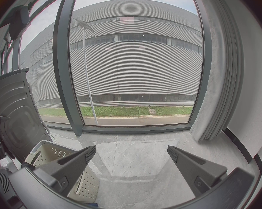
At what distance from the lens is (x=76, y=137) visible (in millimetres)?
766

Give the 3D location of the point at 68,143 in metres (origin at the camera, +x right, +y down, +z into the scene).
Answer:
(-0.724, 0.441, 0.669)

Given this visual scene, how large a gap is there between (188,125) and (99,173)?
115.1 centimetres

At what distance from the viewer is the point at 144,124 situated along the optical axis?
92.7cm

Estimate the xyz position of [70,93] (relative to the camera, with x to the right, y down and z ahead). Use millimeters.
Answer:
(-621, -121, 673)

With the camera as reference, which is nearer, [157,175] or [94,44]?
[157,175]

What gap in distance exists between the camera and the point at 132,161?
1.827 feet

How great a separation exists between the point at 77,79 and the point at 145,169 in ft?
3.40

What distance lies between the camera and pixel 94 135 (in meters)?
0.83

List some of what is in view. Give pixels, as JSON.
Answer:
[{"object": "tall window", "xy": [135, 68]}, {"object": "pale curtain", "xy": [221, 82]}]

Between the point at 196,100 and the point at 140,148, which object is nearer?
the point at 140,148

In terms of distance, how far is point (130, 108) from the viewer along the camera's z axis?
83.3cm

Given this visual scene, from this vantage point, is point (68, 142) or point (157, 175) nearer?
point (157, 175)

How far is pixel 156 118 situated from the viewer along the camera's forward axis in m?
0.89

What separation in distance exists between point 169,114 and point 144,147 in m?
0.49

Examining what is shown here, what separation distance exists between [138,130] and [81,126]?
71.2 cm

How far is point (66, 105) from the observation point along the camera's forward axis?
0.62 m

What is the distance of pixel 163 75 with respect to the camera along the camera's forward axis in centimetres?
69.7
